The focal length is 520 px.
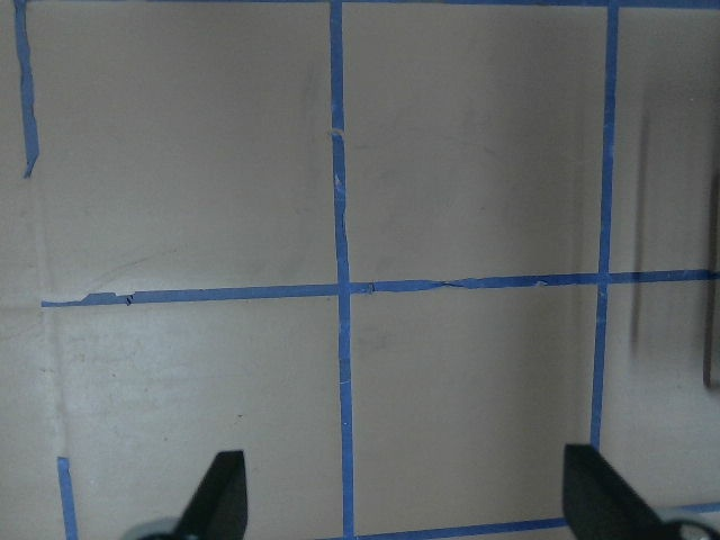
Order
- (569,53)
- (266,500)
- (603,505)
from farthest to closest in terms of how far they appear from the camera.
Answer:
(266,500)
(569,53)
(603,505)

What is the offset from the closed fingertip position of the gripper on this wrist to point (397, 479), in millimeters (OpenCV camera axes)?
(18, 140, 326)

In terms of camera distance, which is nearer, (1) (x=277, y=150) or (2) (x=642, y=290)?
(1) (x=277, y=150)

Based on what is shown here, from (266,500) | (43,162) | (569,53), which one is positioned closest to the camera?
(43,162)

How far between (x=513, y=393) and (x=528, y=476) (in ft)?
0.285

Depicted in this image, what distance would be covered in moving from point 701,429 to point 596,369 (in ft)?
0.433

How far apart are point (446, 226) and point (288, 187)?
14.0cm

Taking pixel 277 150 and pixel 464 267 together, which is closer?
pixel 277 150

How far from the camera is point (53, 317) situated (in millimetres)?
432

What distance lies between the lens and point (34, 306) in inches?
16.91

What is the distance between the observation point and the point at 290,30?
1.374ft

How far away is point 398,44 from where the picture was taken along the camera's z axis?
0.429 m

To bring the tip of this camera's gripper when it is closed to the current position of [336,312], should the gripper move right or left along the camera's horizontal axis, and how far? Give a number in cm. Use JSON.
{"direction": "left", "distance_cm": 3.7}

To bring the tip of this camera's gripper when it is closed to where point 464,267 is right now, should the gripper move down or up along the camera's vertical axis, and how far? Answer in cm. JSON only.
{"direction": "up", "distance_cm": 5.9}

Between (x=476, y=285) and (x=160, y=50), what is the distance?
32.7 centimetres

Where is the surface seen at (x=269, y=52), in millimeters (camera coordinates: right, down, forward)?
(-79, -173, 420)

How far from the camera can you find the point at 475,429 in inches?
19.15

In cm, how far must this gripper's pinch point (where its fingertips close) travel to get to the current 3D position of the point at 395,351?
30.9

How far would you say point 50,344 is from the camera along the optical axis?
43.5cm

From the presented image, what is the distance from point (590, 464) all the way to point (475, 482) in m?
0.398

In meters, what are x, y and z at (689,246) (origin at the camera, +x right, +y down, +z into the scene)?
(0.299, -0.018, 0.481)

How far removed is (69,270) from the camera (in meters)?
0.428

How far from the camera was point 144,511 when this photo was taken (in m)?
0.465

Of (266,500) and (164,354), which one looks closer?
(164,354)

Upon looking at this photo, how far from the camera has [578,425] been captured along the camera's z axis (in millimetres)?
497

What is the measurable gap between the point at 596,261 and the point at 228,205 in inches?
13.02

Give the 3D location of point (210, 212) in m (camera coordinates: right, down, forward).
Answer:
(-0.130, -0.045, 0.433)
